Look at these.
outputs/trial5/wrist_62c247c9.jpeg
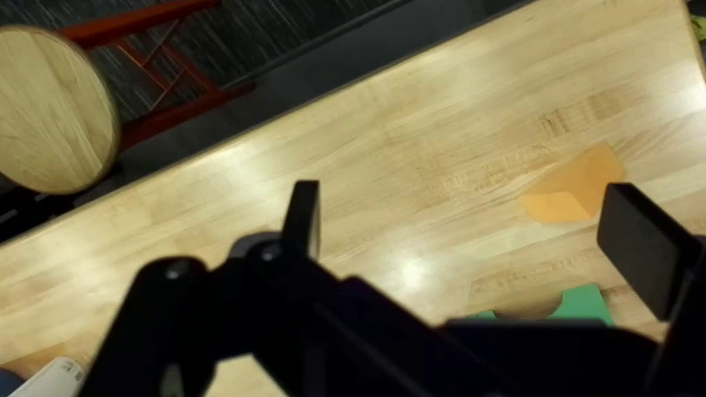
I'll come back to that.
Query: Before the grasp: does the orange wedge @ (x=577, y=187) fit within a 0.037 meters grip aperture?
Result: No.
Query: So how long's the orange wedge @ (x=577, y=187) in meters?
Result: It comes to about 0.101 meters.
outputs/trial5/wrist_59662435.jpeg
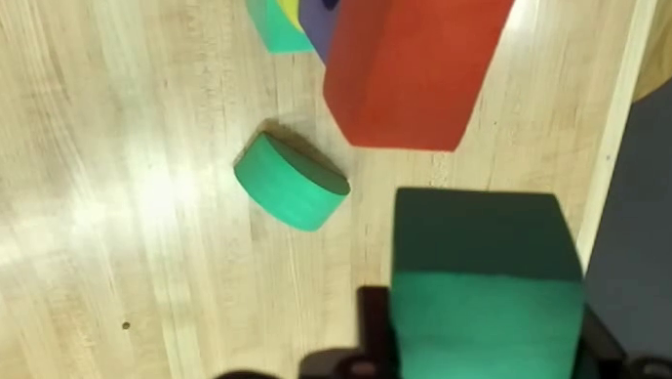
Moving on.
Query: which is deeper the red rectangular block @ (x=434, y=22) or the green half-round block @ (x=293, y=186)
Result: The green half-round block is the more distant one.
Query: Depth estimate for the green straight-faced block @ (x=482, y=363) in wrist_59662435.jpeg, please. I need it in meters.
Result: The depth is 0.149 meters.
